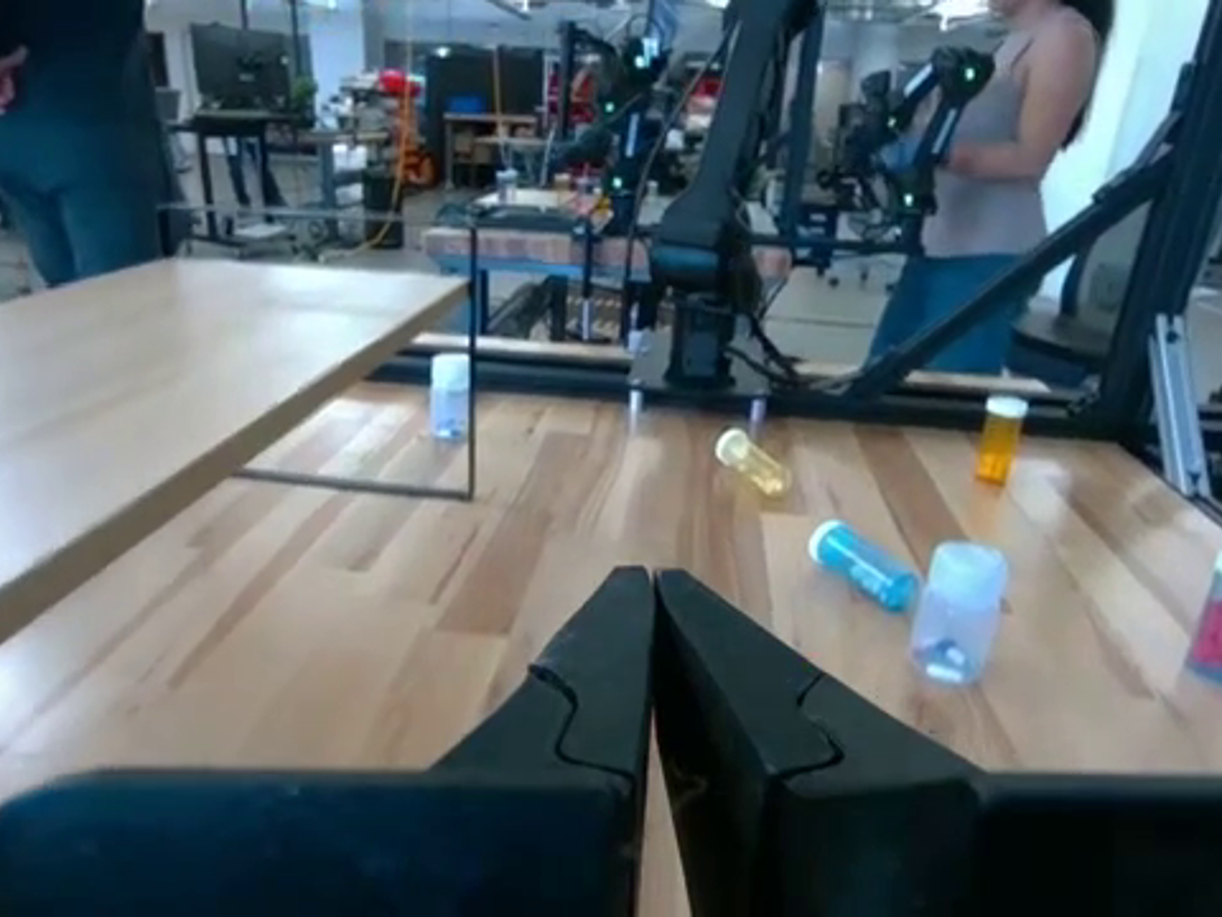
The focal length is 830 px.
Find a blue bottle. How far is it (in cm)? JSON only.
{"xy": [841, 548], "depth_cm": 47.7}
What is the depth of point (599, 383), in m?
0.756
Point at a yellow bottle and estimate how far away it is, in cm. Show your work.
Location: (739, 449)
Endpoints: (721, 436), (782, 490)
Size in pixels = sqrt((782 - 721)**2 + (490 - 436)**2) = 81 px
Real size ~ 6.2 cm
Distance = focal length * real size / size in pixels = 830 * 6.2 / 81 = 63.5 cm
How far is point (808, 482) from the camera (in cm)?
60.3
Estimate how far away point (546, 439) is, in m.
0.658
